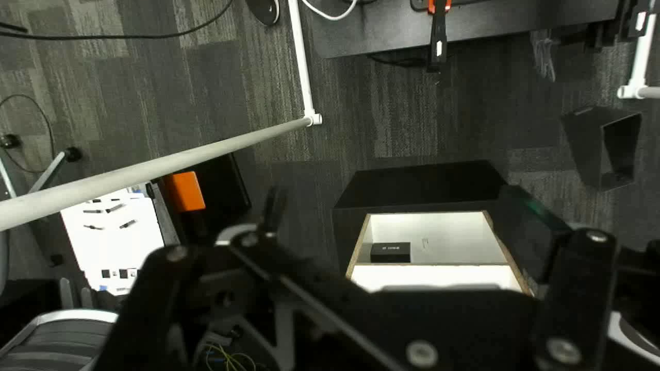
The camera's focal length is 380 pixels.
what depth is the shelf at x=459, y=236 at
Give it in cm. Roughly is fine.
That's 91 centimetres.
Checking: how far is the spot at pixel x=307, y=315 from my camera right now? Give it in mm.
Roughly 90 millimetres.
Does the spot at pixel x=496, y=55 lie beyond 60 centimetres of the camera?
Yes.
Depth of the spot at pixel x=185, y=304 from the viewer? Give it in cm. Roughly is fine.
Roughly 9 centimetres.
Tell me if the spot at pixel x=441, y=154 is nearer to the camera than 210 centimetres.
Yes.
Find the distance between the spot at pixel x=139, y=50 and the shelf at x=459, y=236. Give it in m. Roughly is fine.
1.34 metres
